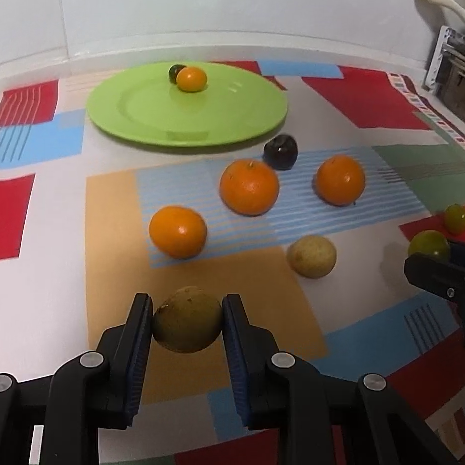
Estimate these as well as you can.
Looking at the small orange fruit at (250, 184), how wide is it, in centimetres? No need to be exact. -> about 4 cm
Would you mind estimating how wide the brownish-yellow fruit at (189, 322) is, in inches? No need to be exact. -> about 1 in
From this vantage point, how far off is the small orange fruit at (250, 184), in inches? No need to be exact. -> about 8 in
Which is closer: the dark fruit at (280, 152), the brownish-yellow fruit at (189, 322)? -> the brownish-yellow fruit
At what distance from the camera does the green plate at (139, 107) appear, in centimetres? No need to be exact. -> about 32 cm
